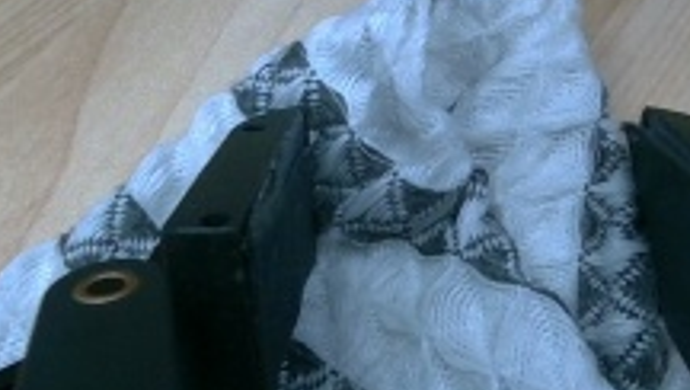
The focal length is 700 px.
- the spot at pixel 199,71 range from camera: 12.7 centimeters
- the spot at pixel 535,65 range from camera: 9.4 centimeters
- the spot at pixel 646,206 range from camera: 8.5 centimeters
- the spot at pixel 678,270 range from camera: 7.8 centimeters
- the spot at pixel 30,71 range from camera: 13.2 centimeters
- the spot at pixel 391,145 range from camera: 8.9 centimeters
